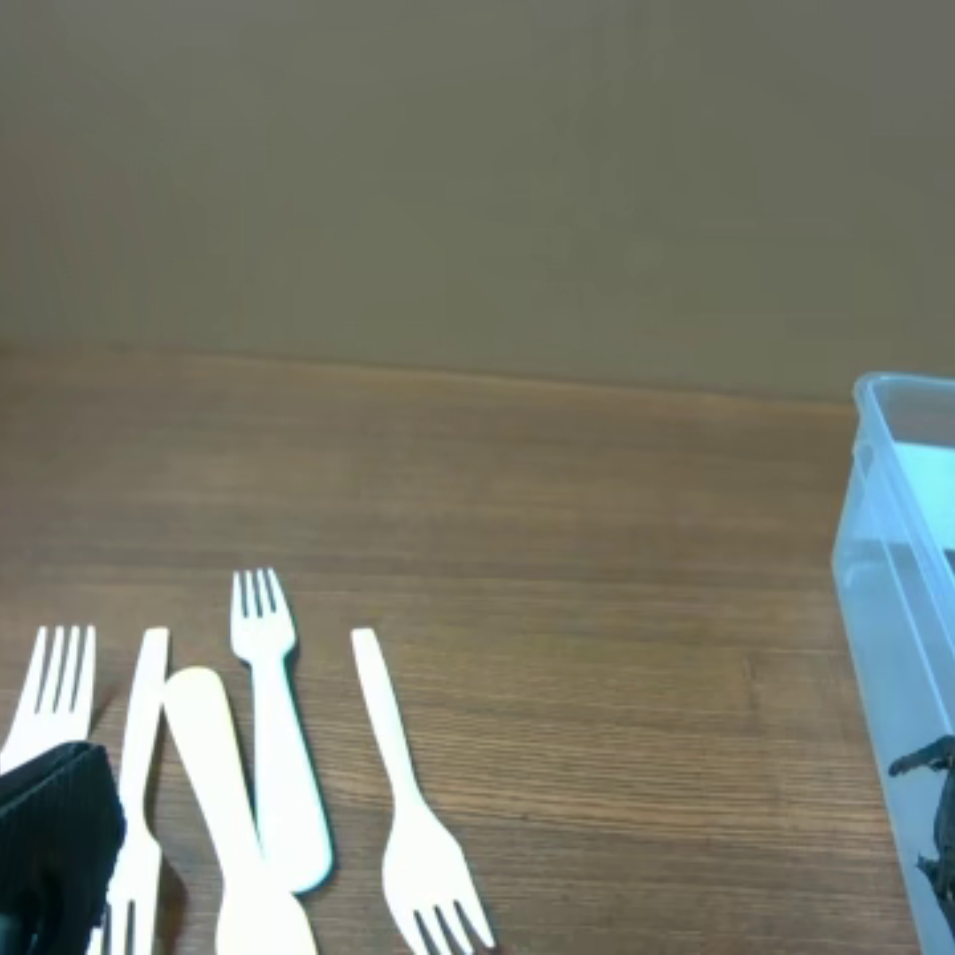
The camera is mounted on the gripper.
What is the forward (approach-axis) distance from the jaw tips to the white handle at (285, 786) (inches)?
About 5.7 in.

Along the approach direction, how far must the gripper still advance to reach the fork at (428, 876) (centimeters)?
About 11.6 cm.

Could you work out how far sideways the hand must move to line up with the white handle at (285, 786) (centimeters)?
Left: 8.4 cm.

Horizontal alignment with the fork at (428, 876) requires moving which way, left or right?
Left.

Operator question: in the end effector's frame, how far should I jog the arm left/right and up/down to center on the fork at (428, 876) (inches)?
Left: 1.3 in, down: 6.2 in.

